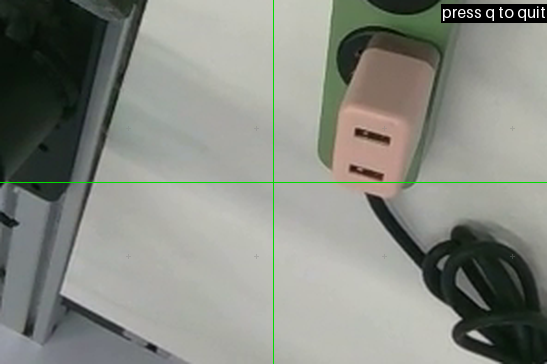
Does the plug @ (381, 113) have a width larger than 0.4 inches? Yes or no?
yes
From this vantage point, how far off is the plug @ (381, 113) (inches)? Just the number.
10
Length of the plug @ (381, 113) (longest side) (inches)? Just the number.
2
